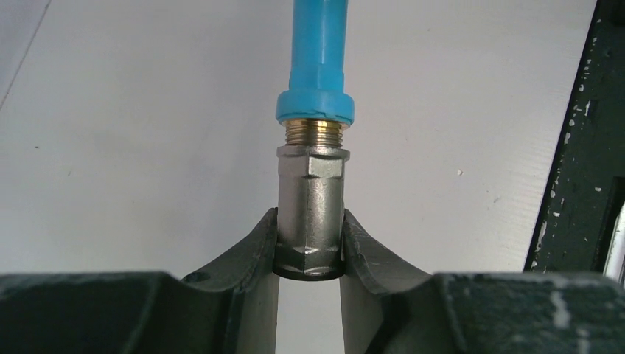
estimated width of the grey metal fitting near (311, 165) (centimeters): 2.3
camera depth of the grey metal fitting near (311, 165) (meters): 0.106
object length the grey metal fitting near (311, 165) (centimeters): 4.5
